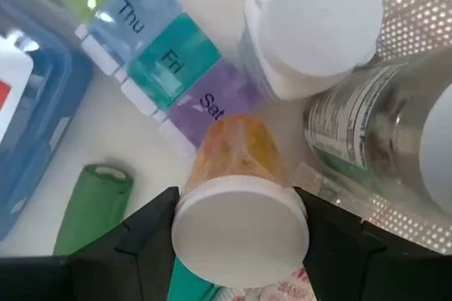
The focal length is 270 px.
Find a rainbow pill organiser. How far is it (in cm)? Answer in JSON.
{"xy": [146, 44], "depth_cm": 14.9}
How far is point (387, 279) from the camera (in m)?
0.055
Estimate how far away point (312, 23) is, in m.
0.092
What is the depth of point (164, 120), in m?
0.157
